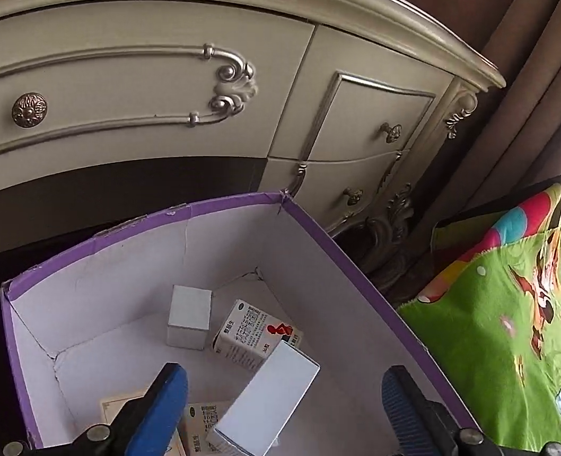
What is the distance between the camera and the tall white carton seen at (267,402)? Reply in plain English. The tall white carton seen at (267,402) appears at a camera distance of 187 mm.
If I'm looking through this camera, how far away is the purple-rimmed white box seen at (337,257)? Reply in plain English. The depth of the purple-rimmed white box seen at (337,257) is 256 mm.
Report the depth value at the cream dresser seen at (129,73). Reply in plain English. From where the picture was taken, the cream dresser seen at (129,73) is about 210 mm away.
